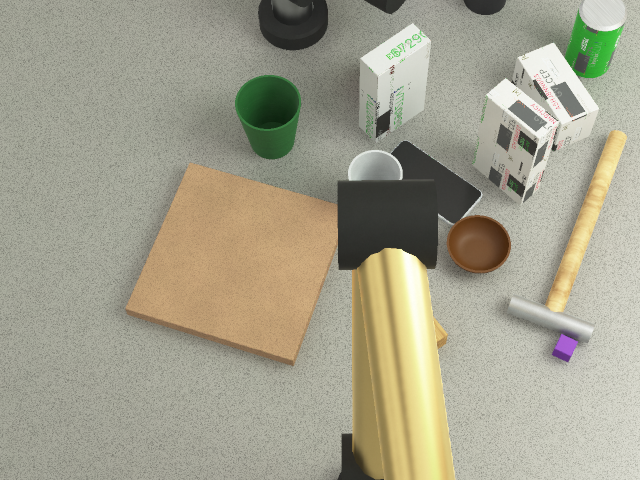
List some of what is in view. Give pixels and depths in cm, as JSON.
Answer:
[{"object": "cup", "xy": [269, 112], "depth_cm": 162.2}, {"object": "hammer", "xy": [574, 254], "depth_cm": 151.3}]

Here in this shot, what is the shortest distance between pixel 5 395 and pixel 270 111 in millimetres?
529

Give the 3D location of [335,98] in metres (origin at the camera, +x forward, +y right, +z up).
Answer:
(1.660, 0.022, 0.205)

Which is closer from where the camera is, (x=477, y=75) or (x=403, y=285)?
(x=403, y=285)

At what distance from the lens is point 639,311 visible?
1502 millimetres

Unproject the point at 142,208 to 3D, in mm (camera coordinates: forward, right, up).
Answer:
(1587, -246, 44)

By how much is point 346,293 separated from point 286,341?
111mm

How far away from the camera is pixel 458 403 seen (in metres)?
1.453

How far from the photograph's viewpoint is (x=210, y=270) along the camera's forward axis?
1.519 metres

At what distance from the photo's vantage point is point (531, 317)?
1480 mm

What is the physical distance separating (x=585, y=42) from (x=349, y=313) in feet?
1.654

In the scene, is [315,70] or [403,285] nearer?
[403,285]

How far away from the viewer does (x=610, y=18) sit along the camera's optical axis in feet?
5.124

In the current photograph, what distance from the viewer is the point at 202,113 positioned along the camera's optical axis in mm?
1654

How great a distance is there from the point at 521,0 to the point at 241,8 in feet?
1.389

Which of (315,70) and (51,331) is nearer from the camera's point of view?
(51,331)

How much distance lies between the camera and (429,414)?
0.935 m

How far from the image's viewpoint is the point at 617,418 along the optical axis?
143.9 cm
